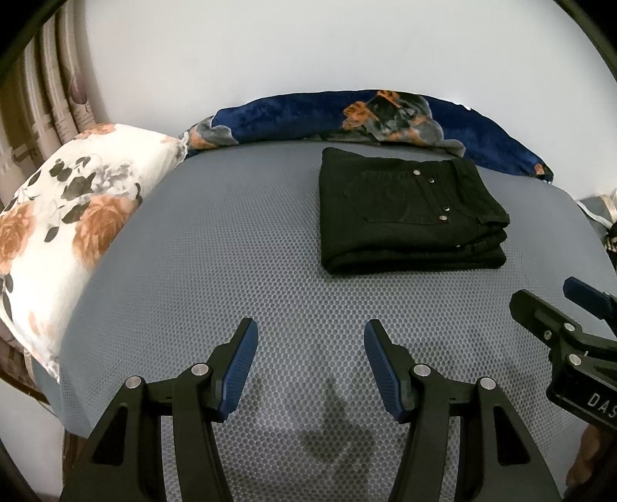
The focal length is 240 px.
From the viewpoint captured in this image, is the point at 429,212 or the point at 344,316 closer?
the point at 344,316

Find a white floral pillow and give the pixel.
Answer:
[69, 216]

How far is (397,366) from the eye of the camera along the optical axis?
3.12 inches

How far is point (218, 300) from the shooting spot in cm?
25.1

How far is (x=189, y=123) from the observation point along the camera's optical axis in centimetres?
55.9

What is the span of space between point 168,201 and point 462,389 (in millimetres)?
493

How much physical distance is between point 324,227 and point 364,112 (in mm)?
326

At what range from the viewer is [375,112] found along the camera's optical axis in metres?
0.420

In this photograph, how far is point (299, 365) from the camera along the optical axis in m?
0.202

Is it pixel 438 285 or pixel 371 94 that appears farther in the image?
pixel 371 94

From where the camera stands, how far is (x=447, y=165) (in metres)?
0.312

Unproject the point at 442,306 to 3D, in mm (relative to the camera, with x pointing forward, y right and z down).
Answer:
(227, 145, 49)

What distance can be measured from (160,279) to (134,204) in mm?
249

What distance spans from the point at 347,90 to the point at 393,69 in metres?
0.127

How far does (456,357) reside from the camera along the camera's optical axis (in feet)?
0.618

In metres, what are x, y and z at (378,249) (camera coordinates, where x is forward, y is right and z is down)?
(0.243, 0.073, -0.012)

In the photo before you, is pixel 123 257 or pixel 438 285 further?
pixel 123 257

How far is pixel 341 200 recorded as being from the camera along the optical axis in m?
0.296
